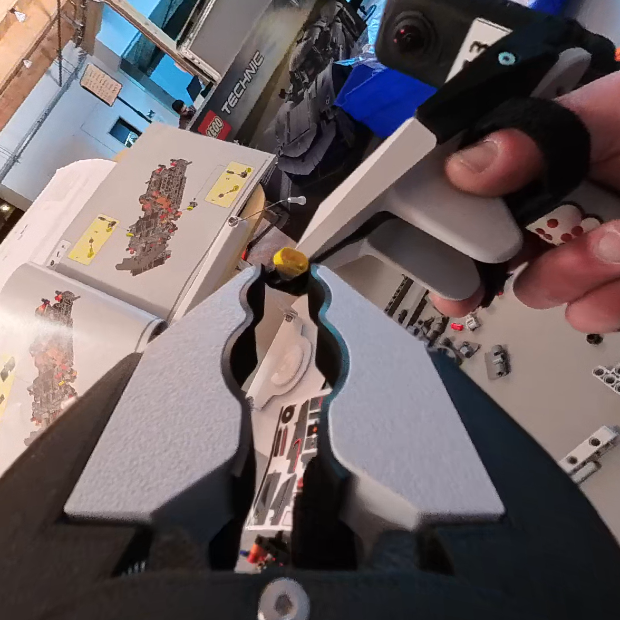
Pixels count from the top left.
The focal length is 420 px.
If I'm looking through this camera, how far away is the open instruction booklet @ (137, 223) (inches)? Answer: I'd estimate 19.3 inches.
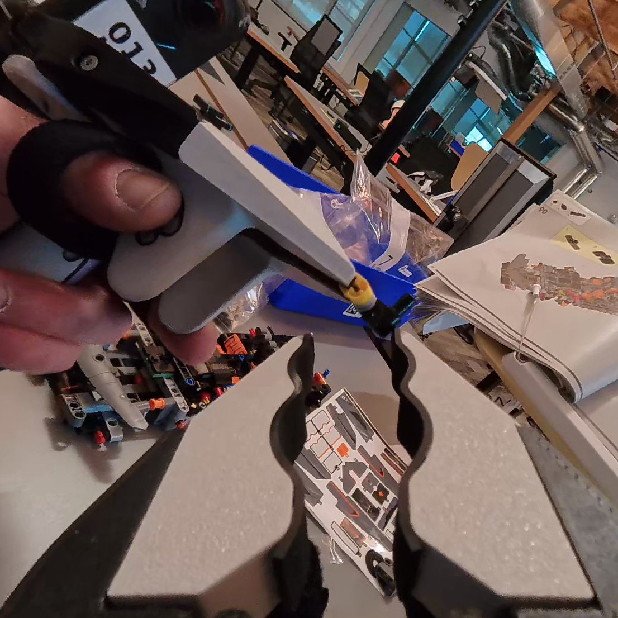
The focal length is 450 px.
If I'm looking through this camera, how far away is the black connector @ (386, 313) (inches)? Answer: I'd estimate 5.6 inches.
